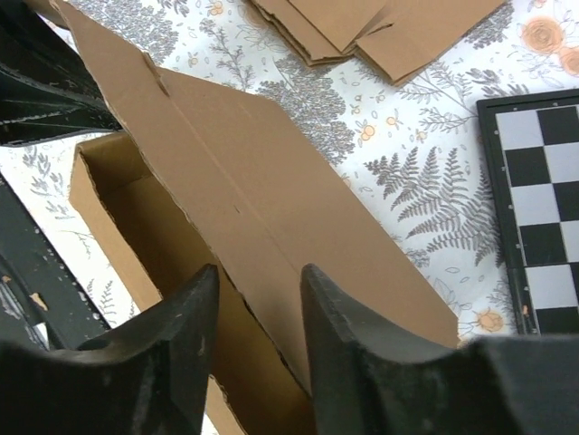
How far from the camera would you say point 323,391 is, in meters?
0.095 meters
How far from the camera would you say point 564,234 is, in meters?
0.357 meters
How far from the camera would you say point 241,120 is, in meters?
0.244 meters
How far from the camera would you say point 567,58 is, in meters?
0.407 meters
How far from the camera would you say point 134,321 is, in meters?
0.087 meters
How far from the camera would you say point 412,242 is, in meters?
0.381 meters
